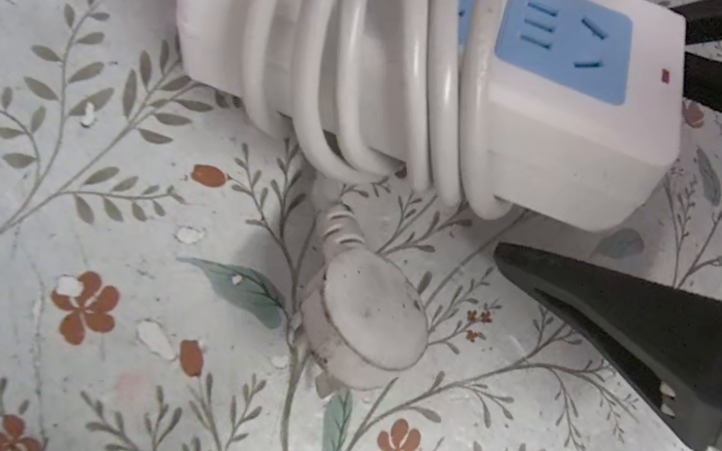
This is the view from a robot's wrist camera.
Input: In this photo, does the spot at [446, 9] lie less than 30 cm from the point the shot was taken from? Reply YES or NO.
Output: YES
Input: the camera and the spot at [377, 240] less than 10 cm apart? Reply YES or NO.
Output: NO
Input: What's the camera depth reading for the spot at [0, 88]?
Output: approximately 16.7 cm
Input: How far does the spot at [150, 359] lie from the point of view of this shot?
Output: approximately 16.1 cm
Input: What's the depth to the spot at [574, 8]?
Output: approximately 16.4 cm
